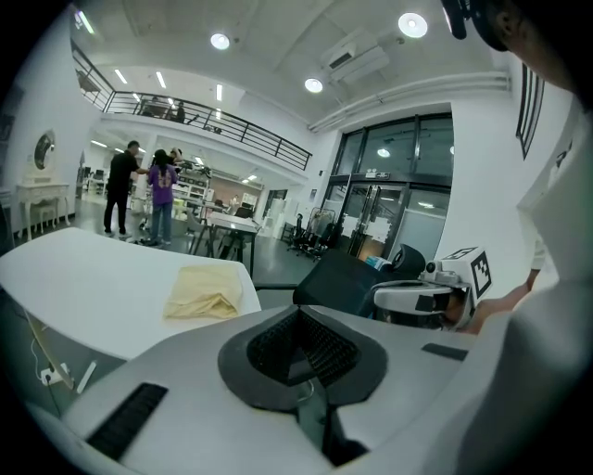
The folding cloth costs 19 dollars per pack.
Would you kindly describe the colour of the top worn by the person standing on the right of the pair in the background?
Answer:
That person's top is purple.
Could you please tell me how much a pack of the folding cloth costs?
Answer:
A pack of the folding cloth costs 19 dollars.
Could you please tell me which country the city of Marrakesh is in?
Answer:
Morocco
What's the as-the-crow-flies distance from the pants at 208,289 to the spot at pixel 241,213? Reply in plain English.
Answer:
Just about 357 cm.
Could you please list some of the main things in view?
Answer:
White table, yellow cloth, people, chairs, railing, glass doors
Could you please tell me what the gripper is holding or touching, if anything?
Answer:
Nothing that can be seen
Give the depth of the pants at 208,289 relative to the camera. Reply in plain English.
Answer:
Somewhere near 38 cm.
